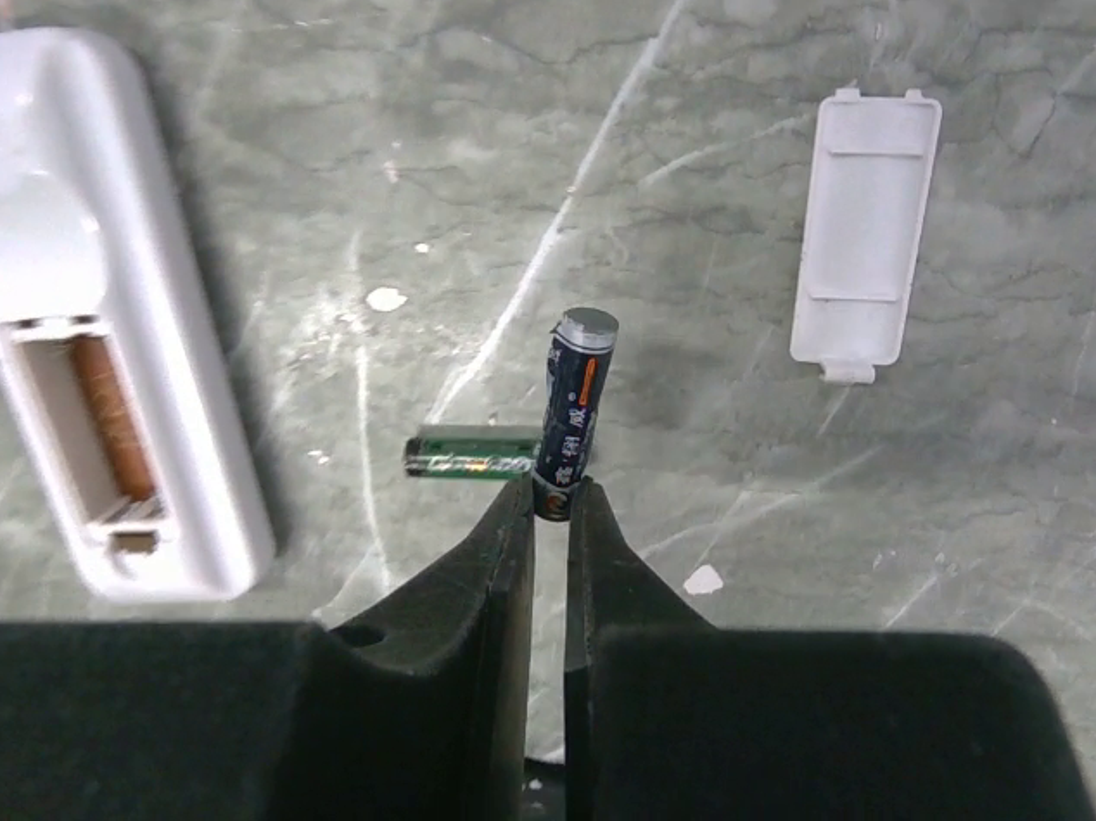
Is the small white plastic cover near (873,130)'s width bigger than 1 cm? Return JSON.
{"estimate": true}
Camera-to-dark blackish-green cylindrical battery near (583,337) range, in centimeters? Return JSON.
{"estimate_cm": 12.6}
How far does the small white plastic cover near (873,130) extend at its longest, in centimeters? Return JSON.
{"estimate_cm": 5.9}
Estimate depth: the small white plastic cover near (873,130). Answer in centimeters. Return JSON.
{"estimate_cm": 15.0}
